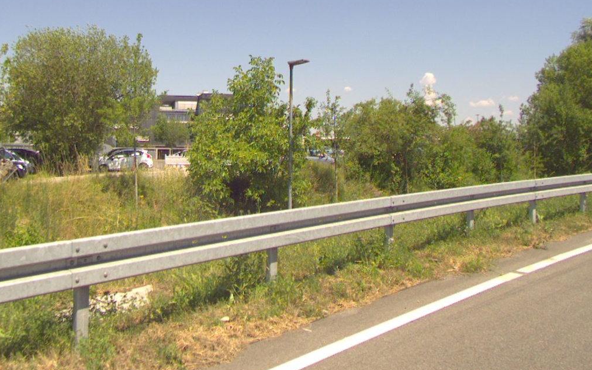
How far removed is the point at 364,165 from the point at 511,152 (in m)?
11.4

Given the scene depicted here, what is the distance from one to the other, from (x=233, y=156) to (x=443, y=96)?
12.1 metres

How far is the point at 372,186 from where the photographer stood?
77.4 feet

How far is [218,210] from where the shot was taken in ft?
52.4

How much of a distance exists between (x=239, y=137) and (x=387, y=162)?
10.0 m

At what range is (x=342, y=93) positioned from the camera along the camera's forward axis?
828 inches

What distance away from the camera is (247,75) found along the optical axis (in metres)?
17.2

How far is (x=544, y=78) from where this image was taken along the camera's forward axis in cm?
4506

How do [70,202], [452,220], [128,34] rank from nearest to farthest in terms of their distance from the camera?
[452,220]
[70,202]
[128,34]

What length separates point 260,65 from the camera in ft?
59.4

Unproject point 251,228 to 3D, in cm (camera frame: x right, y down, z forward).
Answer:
(-128, 119, 1663)

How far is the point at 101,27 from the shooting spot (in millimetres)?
30901

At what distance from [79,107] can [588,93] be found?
29.9m

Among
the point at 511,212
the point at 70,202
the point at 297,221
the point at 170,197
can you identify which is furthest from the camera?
the point at 297,221

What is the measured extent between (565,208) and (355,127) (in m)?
10.7

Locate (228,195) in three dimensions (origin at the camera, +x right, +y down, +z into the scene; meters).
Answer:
(-2.10, 0.33, 17.99)

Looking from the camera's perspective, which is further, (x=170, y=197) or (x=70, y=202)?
(x=170, y=197)

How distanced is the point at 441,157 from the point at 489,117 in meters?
6.96

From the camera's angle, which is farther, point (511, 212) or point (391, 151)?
point (391, 151)

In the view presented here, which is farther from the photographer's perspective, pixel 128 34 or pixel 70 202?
pixel 128 34

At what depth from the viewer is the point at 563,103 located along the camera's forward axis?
1471 inches

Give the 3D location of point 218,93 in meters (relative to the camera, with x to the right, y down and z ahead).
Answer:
(-2.44, -2.76, 18.14)

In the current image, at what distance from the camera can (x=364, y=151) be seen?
24395mm
